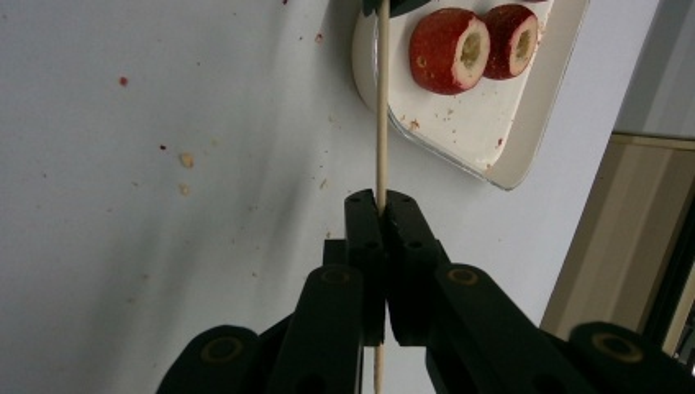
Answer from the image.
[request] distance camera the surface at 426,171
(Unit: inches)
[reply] Estimated at 6.8 in.
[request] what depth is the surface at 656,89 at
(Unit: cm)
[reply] It's 125.0 cm away.
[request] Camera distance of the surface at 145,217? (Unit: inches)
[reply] Approximately 3.6 in.
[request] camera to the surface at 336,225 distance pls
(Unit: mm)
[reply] About 139 mm.
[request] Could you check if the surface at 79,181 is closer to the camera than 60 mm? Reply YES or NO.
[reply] NO
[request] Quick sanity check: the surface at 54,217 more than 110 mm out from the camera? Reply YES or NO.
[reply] NO
